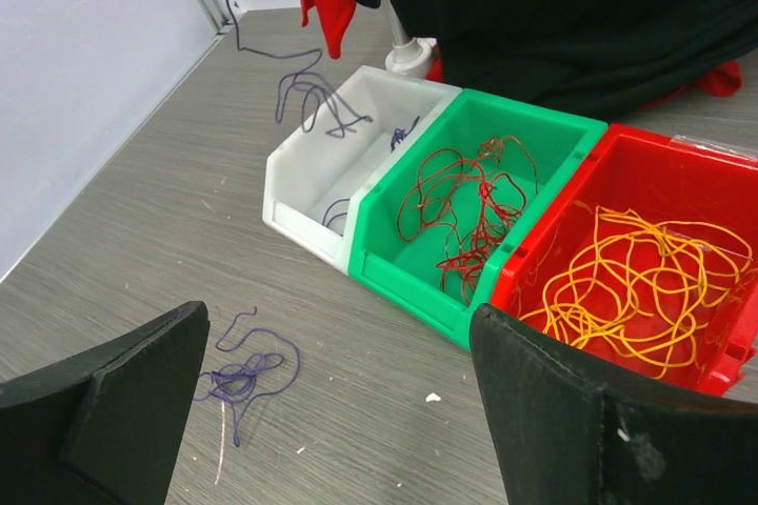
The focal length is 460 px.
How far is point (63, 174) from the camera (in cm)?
71.5
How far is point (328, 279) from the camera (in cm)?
42.1
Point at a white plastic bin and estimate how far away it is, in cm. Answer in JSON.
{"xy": [325, 168], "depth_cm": 46.7}
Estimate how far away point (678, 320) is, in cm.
27.1
